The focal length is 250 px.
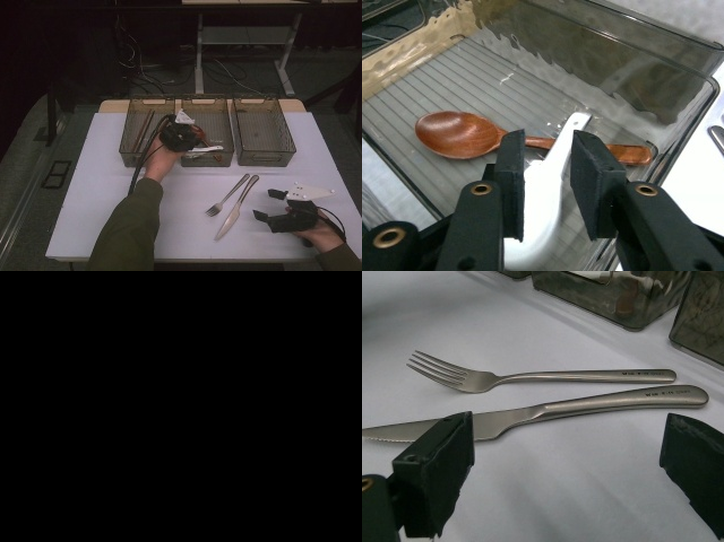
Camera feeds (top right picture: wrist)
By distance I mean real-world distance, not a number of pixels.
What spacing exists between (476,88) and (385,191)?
0.121 m

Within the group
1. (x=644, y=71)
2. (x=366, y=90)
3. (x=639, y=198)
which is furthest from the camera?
(x=366, y=90)

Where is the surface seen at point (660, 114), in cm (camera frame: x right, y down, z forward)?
(9.0, -1.6, 19.4)

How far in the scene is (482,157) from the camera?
0.198 meters

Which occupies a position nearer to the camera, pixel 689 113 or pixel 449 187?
pixel 689 113

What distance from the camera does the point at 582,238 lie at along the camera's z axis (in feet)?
0.551

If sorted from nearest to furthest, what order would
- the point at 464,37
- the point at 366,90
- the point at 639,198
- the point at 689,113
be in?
1. the point at 639,198
2. the point at 689,113
3. the point at 366,90
4. the point at 464,37

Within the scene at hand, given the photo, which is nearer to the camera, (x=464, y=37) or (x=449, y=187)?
(x=449, y=187)

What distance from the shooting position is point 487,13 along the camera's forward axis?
24.3cm

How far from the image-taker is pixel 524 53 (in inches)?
9.66

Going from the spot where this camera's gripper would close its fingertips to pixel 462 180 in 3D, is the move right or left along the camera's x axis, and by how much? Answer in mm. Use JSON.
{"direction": "left", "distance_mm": 65}

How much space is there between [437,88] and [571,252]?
19.1 centimetres

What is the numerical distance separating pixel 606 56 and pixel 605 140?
0.068 metres

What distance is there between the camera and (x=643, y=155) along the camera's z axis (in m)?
0.191

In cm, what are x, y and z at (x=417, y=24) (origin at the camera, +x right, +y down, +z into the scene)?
(-12.9, -11.4, 24.2)

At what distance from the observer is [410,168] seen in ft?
0.625

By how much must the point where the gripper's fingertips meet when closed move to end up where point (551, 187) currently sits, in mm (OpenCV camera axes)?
(2, 21, 19)

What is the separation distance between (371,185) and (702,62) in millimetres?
255

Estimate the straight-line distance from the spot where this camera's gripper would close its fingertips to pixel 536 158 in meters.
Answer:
0.086

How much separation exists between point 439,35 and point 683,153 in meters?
0.271

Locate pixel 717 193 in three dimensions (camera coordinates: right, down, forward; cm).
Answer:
(12.9, 4.3, 19.0)

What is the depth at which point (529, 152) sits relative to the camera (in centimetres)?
19.9

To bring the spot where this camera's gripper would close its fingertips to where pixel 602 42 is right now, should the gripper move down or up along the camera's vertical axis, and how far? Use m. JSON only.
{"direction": "up", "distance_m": 0.078}

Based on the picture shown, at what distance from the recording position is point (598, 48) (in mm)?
194

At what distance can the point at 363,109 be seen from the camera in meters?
0.223

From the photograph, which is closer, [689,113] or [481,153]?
[689,113]

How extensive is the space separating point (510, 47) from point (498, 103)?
63 mm
